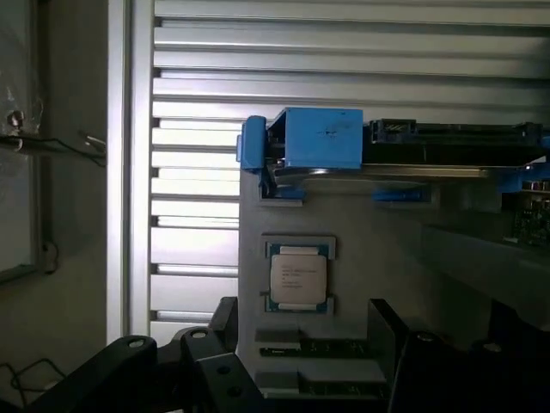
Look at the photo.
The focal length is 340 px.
The spot at pixel x=377, y=208 lies at roughly 26.6 cm from the camera.
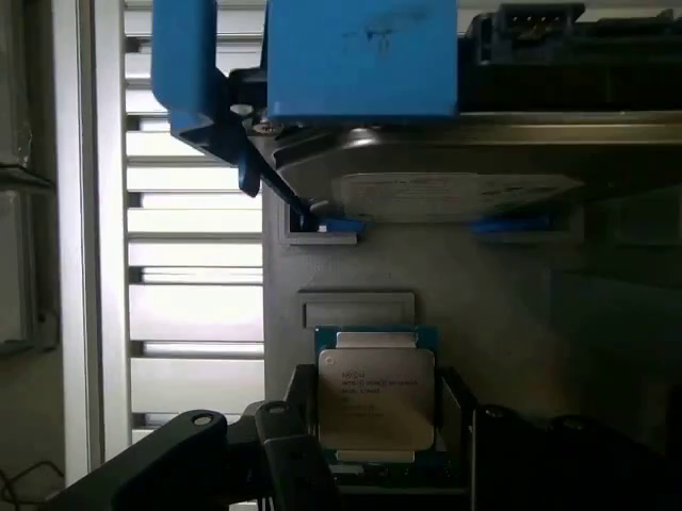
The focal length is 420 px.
The cpu near x=375, y=397 lies at roughly 13.5 cm from the camera.
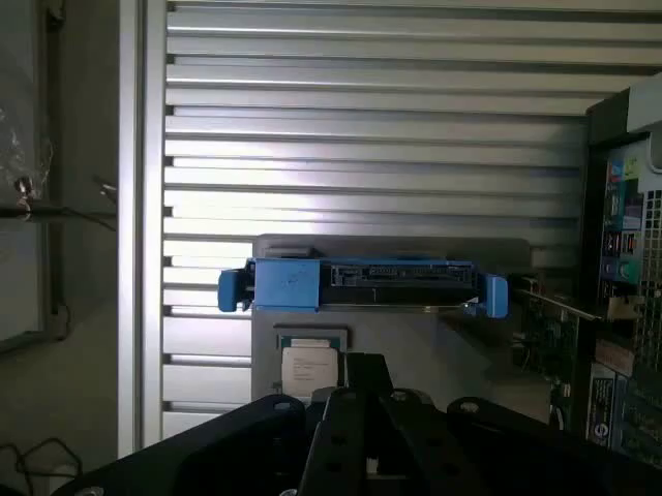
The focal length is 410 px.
The hard drive near x=362, y=284 lies at roughly 16.8 cm from the camera.
